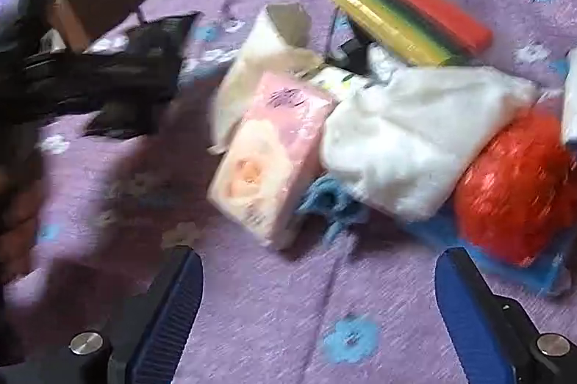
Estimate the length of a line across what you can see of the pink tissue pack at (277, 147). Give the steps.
True size ~ 7.7 cm
Opposite edges: (245, 228), (305, 80)
Size in pixels = sqrt((305 - 245)**2 + (228 - 80)**2) = 160 px
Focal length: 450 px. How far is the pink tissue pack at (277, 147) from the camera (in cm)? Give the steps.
Distance = focal length * true size / size in pixels = 450 * 7.7 / 160 = 21.7 cm
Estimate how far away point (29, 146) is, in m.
0.213
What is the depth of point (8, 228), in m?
0.195
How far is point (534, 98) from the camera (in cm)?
16.6
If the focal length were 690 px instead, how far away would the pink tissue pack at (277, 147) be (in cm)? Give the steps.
Distance = focal length * true size / size in pixels = 690 * 7.7 / 160 = 33.2 cm
